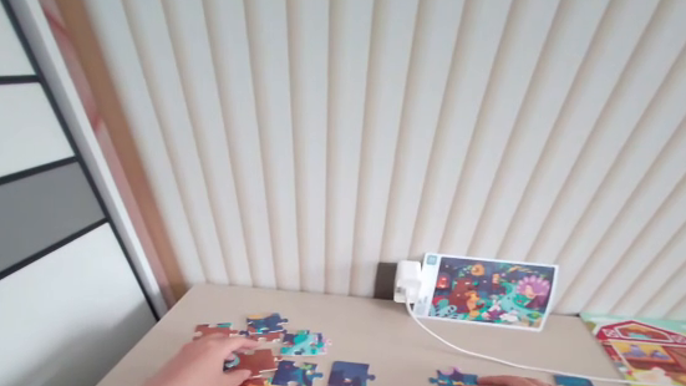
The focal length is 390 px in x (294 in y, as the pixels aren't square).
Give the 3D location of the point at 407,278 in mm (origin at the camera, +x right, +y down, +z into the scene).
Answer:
(81, 140, 470)

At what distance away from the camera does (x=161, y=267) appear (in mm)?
584

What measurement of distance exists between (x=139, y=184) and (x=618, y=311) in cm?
69.2

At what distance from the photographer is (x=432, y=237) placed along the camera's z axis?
4.061 ft

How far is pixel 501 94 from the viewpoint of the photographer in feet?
3.62

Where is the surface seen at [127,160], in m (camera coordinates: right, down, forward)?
(-0.262, -0.047, 0.513)

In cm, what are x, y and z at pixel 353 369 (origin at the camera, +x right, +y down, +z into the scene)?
(1.2, 26.1, 38.7)

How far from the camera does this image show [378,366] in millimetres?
392

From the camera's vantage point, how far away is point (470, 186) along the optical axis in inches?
46.77

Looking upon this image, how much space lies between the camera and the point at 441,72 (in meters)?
1.07

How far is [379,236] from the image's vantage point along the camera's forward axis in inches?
48.77

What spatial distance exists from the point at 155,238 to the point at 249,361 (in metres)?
0.29

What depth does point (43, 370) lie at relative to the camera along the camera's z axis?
37.6cm

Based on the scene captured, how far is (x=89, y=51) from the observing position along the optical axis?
1.511 ft
